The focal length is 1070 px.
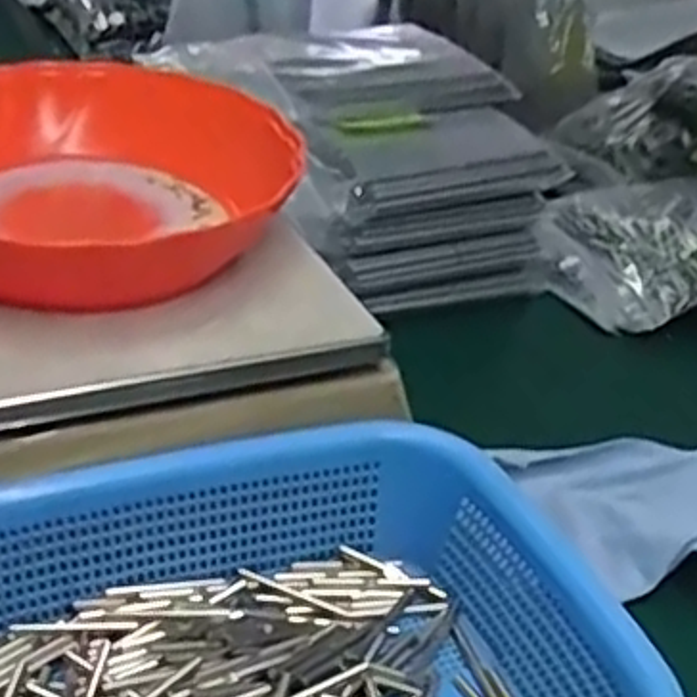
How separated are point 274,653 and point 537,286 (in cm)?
38.2

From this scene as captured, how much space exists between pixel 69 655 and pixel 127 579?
0.045m

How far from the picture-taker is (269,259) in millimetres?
520

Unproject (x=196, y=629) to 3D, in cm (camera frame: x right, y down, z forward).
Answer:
(-6.4, 11.8, 44.2)

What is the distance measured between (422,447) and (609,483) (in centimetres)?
13.6

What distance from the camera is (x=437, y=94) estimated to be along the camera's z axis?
733 millimetres

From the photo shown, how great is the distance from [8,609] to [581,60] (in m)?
0.710

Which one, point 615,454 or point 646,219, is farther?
point 646,219

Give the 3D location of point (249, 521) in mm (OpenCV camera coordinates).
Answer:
(-45, 78, 479)

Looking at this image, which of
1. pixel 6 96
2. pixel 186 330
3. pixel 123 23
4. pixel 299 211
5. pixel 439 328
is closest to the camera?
pixel 186 330

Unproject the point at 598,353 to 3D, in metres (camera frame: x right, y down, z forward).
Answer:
(0.166, 0.004, 0.739)

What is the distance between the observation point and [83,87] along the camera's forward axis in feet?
1.907

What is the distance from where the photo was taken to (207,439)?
18.46 inches

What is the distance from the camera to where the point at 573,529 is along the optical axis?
0.538 m

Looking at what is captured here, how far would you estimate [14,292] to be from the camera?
0.451 meters

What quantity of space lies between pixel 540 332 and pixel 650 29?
525 mm

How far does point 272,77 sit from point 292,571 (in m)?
0.355

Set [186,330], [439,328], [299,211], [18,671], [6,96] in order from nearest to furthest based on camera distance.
[18,671] < [186,330] < [6,96] < [299,211] < [439,328]

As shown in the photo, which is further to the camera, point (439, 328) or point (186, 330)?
point (439, 328)

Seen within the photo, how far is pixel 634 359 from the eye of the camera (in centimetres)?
73.8

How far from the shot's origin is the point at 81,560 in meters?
0.450

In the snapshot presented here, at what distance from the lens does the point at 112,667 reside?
16.81 inches

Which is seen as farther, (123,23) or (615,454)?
(123,23)
